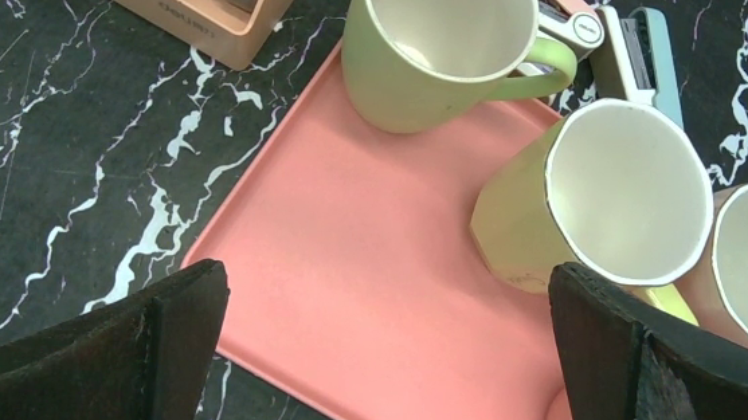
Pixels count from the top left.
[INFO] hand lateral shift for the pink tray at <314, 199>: Left: 0.045 m.
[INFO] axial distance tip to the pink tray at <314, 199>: 0.125 m.
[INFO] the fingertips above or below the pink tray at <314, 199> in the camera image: Below.
